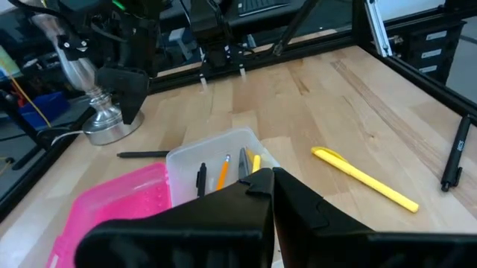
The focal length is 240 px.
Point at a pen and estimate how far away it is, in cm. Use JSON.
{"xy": [332, 157], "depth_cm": 31.2}
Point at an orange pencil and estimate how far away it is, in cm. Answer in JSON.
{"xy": [220, 179], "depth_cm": 33.5}
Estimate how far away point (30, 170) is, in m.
0.465
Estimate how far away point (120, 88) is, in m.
0.275
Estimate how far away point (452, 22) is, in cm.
58.1
